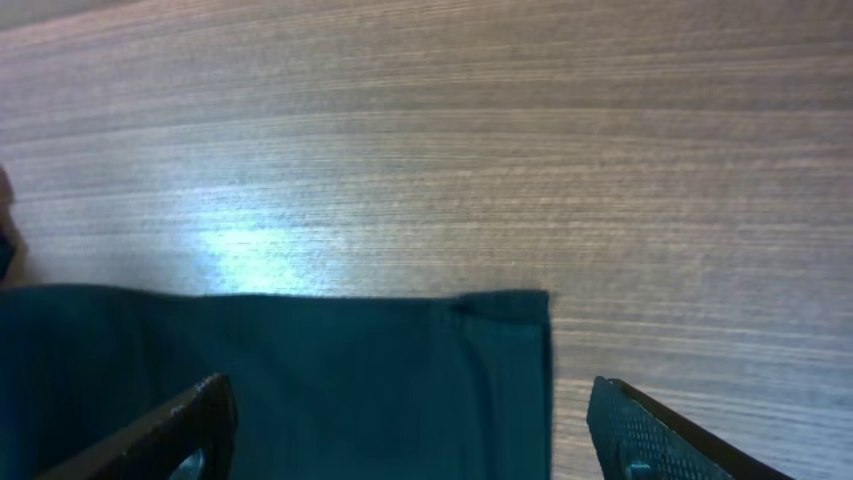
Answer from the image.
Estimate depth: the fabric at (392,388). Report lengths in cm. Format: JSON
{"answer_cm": 20.8}
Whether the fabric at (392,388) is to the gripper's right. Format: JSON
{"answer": false}
